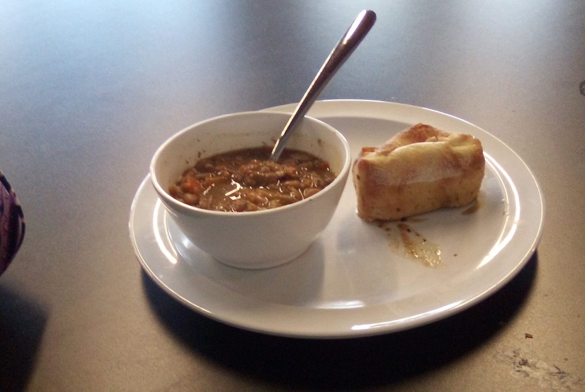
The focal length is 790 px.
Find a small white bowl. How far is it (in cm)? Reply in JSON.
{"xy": [252, 226], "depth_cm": 43.8}
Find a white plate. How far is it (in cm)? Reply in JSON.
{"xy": [360, 249], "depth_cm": 49.4}
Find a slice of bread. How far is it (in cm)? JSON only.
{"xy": [417, 174], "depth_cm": 51.6}
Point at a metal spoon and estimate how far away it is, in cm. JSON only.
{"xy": [326, 74], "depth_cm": 54.6}
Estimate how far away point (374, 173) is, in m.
0.51
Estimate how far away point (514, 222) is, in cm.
48.8
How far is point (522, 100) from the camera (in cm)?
68.4
